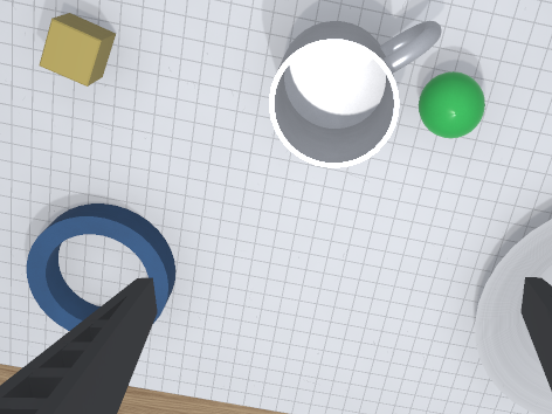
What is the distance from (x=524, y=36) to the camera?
427mm

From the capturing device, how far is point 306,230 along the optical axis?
49.4 centimetres

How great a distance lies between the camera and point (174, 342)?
1.780 feet

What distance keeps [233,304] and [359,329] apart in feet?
0.34

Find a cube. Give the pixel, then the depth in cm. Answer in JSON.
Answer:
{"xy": [76, 49], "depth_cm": 42.7}

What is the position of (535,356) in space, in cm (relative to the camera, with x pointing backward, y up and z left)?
(-51.1, -11.9, -20.7)

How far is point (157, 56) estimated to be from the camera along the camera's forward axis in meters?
0.46

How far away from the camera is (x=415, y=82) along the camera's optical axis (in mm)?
445

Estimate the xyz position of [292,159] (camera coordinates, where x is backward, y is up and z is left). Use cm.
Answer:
(-47.4, 3.4, -1.2)

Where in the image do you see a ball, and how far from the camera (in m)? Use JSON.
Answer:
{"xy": [452, 104], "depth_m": 0.407}

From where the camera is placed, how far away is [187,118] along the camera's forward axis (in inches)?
18.50

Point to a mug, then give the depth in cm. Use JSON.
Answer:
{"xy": [342, 90], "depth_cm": 44.8}

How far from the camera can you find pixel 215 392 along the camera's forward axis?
0.56 metres

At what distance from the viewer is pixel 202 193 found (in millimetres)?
490
